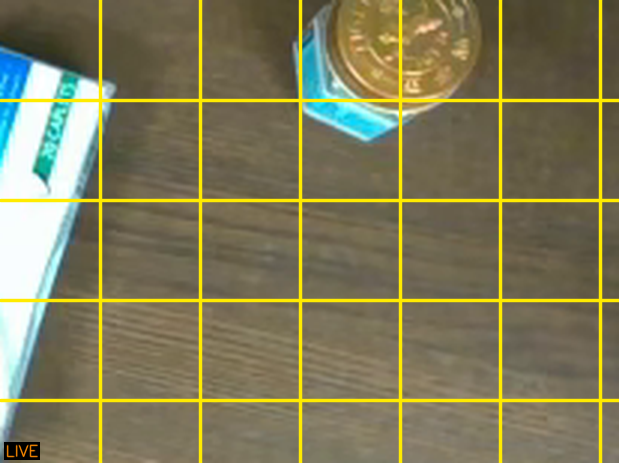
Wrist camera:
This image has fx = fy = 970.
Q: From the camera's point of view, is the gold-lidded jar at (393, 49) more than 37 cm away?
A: no
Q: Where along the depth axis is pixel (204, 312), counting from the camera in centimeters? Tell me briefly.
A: About 29.7 cm.
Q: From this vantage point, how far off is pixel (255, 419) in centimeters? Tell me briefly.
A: 29.8 cm.
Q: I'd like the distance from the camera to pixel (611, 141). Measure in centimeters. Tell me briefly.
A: 33.1 cm.
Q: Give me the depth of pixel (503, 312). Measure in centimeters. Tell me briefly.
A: About 31.8 cm.
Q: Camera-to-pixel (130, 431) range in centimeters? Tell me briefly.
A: Its depth is about 28.9 cm.
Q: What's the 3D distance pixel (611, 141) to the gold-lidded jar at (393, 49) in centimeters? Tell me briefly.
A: Looks like 10.2 cm.
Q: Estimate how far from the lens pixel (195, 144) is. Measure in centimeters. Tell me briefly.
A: Roughly 29.9 cm.
